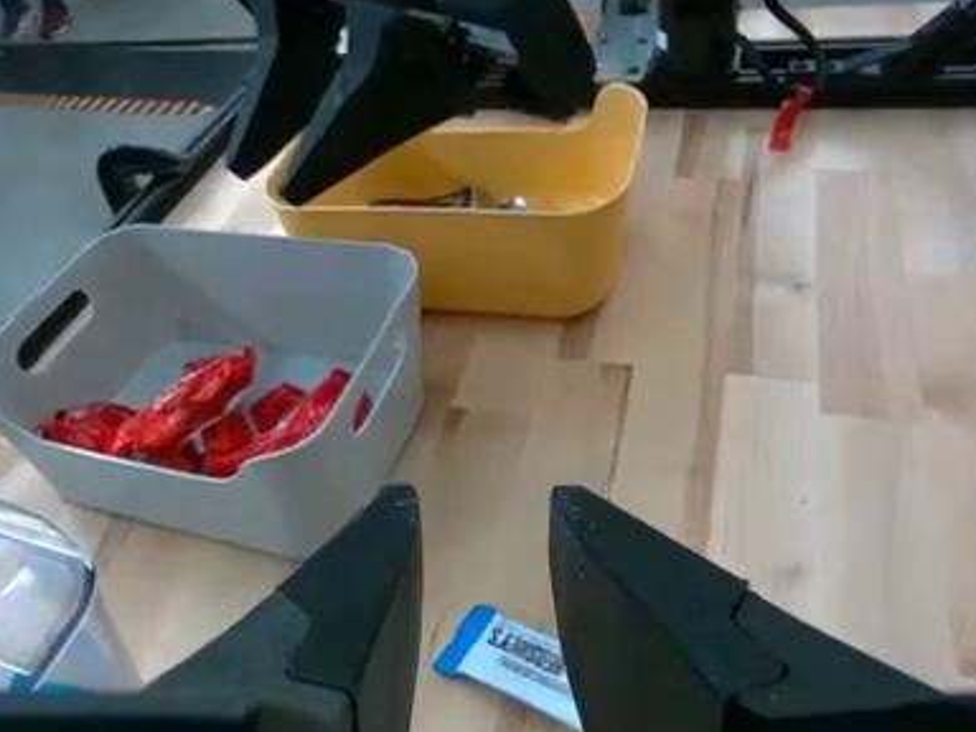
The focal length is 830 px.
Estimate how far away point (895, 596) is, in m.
0.312
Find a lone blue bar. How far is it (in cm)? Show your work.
Position in the image: (512, 662)
Opposite edges: (507, 696), (534, 630)
Span in the image = sqrt((534 - 507)**2 + (696 - 630)**2) = 71 px
Real span ~ 2.7 cm
Distance = focal length * real span / span in the image = 830 * 2.7 / 71 = 31.6 cm
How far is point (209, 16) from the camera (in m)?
3.583
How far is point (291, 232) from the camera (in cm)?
45.7
